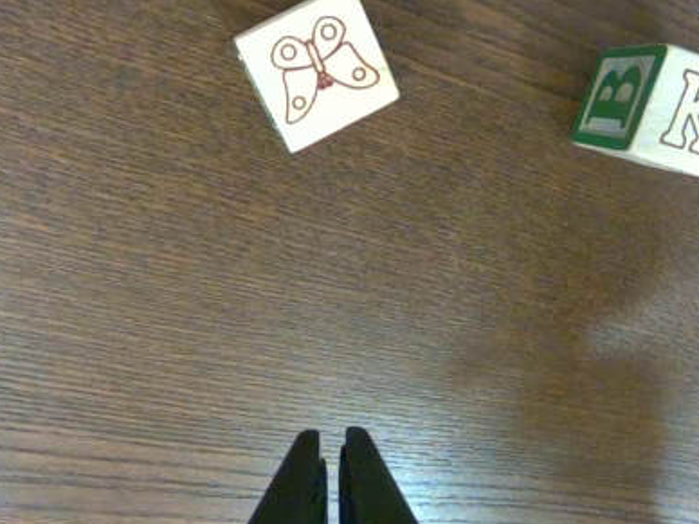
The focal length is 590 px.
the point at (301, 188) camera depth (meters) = 0.177
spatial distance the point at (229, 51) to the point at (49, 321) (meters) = 0.096
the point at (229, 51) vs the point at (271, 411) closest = point at (229, 51)
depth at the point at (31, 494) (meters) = 0.189
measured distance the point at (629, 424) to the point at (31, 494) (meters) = 0.217
